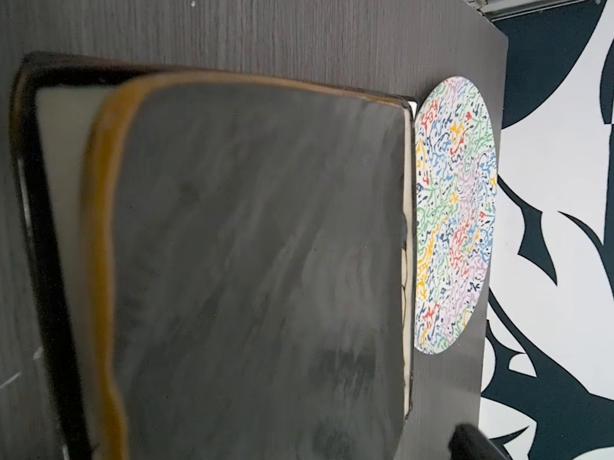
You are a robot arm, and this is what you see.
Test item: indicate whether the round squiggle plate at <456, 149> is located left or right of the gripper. Right
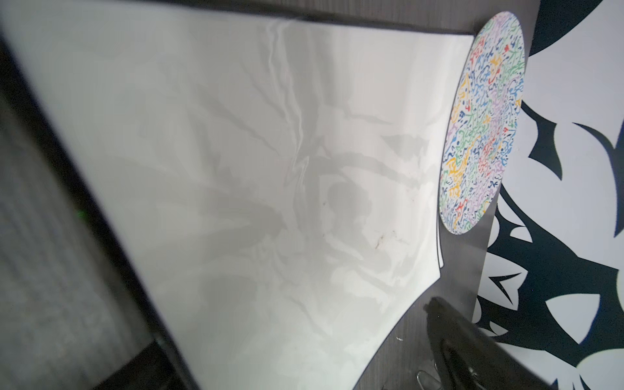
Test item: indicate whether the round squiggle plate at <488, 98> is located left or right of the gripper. Right
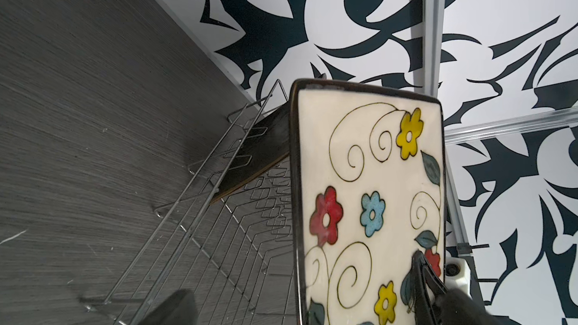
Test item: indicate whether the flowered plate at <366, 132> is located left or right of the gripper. Right
